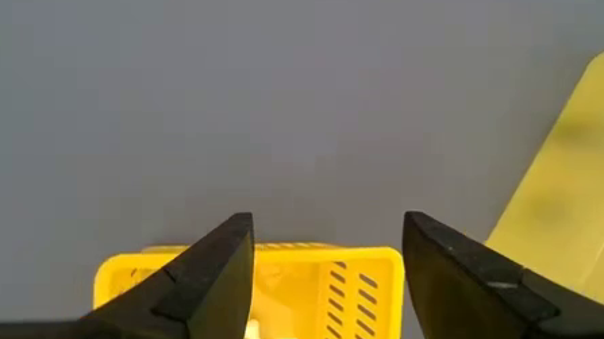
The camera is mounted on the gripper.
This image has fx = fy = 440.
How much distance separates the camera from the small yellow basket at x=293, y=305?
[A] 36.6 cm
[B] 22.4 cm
B
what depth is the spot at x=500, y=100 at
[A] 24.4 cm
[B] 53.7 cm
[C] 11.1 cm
A
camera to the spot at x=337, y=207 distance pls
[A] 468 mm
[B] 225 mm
B
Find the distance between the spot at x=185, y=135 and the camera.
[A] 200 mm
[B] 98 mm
A
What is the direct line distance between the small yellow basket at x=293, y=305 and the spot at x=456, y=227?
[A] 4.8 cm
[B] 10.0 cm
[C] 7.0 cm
B
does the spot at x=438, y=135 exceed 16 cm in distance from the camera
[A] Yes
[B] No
A
